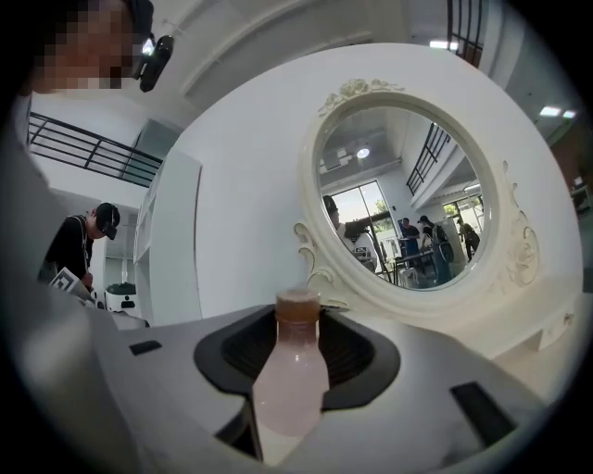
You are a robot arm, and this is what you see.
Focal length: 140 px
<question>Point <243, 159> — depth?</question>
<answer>It's 23.9 inches away.</answer>
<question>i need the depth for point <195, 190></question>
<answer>It's 31.1 inches away.</answer>
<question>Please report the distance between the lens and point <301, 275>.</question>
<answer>About 15.5 inches from the camera.</answer>
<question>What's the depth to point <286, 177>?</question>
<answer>18.3 inches or so.</answer>
